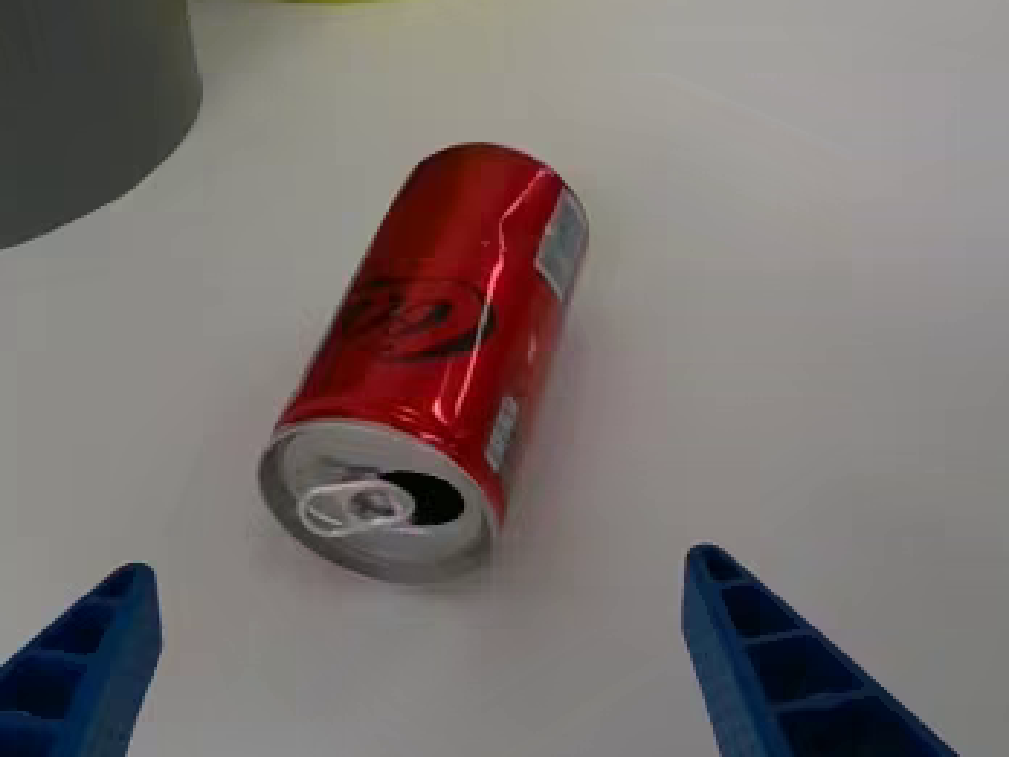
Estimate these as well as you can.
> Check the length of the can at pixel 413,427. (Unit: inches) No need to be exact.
approx. 4 inches
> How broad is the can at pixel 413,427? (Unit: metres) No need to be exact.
approx. 0.05 metres
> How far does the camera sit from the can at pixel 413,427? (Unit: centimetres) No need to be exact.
approx. 22 centimetres
